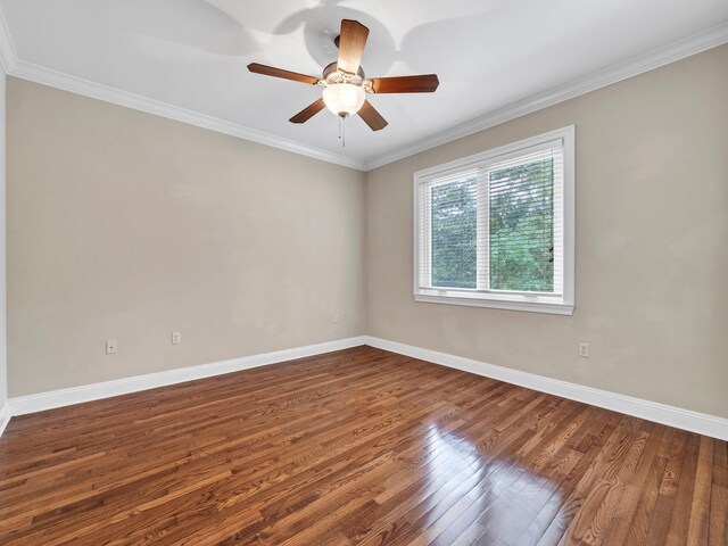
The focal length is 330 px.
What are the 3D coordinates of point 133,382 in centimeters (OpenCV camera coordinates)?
(-215, 102, 304)

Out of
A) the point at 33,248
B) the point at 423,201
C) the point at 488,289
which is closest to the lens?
the point at 33,248

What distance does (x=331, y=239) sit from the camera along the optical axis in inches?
180

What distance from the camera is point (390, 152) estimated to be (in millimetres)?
4457

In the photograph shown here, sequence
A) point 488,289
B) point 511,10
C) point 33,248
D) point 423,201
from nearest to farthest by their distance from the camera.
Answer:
point 511,10
point 33,248
point 488,289
point 423,201

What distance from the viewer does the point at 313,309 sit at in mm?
4375

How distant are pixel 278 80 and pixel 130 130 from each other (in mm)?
1520

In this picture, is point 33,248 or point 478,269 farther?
point 478,269

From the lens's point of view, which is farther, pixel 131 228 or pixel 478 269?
pixel 478 269

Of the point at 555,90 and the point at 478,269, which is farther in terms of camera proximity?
the point at 478,269

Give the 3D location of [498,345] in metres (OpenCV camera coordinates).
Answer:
(1.40, 0.75, 3.39)

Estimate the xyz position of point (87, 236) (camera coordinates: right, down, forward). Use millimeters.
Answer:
(-2408, -321, 2830)

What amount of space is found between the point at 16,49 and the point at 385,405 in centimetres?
385

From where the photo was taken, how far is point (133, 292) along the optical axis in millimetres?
3051

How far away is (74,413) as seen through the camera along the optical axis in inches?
103

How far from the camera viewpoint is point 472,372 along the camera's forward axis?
3584mm

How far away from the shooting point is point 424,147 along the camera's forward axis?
4086mm

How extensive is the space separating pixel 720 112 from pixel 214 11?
3.38 meters

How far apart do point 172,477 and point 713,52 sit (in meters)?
4.35

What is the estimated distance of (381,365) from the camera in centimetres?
388

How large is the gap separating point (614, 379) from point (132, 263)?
4320mm

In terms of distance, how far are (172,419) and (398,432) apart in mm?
1739

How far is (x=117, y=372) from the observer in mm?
2975
